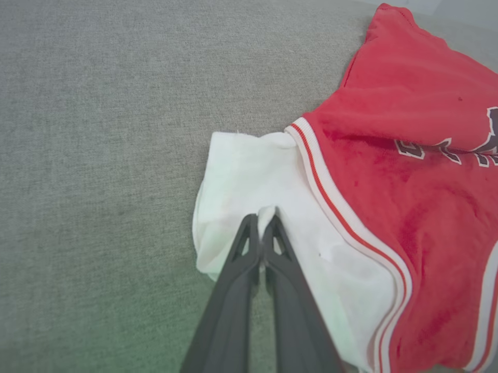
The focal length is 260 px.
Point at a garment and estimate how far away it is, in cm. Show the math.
Location: (256, 180)
Endpoints: (204, 178), (393, 295)
Size in pixels = √((393 - 204)² + (295 - 178)²) = 222 px
Real size ≈ 11.6 cm
Depth = focal length · real size / size in pixels = 260 · 11.6 / 222 = 13.6 cm
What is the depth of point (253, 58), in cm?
20.0
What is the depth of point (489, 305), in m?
0.141
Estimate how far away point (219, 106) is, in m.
0.172
